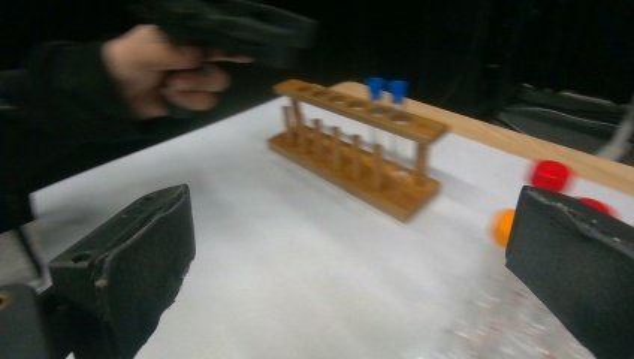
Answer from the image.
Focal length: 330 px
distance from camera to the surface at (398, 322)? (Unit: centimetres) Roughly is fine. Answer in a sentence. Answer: Measured from the camera, the surface at (398, 322) is 25 centimetres away.
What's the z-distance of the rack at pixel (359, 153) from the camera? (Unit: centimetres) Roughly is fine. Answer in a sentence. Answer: From the lens, the rack at pixel (359, 153) is about 35 centimetres away.
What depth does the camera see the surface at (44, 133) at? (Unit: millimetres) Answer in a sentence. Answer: Along the camera's viewing axis, the surface at (44, 133) is 299 millimetres out.
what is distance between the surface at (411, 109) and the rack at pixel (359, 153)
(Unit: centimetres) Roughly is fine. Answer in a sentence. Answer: A string stretched from the surface at (411, 109) to the rack at pixel (359, 153) would measure 28 centimetres.
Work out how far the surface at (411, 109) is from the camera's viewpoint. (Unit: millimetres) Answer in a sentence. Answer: Looking through the camera, the surface at (411, 109) is about 586 millimetres away.
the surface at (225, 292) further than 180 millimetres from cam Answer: Yep.
